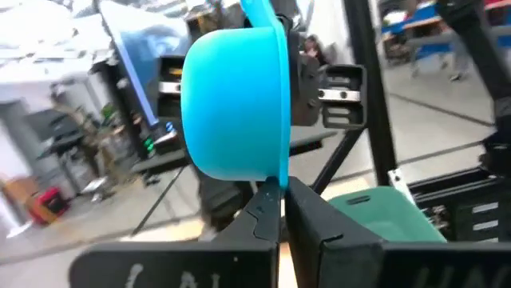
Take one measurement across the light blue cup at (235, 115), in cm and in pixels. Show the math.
Actual span ≈ 6.4 cm
Opposite edges: (235, 29), (235, 180)
Span in pixels = 180 − 29 = 151 px
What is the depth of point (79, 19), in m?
3.939
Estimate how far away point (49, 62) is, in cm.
394.9
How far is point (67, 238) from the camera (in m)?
2.937
